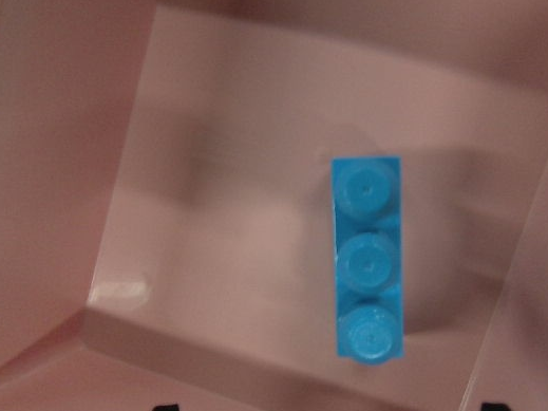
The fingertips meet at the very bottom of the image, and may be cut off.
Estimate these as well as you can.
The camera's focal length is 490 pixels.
Relative to the jaws and in their own frame, the box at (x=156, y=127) is 91 millimeters left, 104 millimeters up and 128 millimeters forward.
